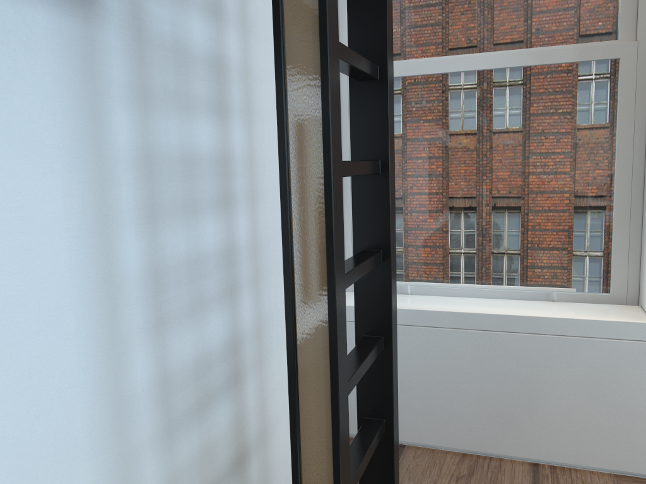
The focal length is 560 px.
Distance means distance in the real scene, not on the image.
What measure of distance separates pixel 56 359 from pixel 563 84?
237 centimetres

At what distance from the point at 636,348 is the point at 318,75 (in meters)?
1.91

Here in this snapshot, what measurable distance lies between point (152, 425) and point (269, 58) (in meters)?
1.35

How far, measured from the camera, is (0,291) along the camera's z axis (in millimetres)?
1030

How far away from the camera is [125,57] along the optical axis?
1342 millimetres

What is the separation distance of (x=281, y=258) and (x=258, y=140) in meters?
0.48

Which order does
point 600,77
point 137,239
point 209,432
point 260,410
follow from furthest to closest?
point 600,77
point 260,410
point 209,432
point 137,239

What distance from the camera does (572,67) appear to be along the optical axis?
2.54 meters

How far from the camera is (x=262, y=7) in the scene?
2030 millimetres

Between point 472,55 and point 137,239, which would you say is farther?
point 472,55

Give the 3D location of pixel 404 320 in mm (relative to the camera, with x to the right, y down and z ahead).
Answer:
(383, 368, 2623)

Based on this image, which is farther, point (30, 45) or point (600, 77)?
point (600, 77)

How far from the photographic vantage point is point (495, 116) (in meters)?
2.67

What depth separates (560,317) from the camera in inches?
94.0

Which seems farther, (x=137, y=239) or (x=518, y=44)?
(x=518, y=44)

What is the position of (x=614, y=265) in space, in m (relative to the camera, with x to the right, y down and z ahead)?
(1.35, 0.11, 2.59)

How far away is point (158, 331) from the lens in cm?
148

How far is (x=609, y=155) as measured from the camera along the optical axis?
8.32 feet

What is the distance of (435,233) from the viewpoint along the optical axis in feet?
9.35

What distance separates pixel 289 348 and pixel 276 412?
3.51 ft

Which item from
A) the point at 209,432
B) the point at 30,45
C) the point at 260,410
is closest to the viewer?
the point at 30,45

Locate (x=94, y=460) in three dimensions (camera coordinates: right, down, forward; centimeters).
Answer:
(-52, 49, 126)

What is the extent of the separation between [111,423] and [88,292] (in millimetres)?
326
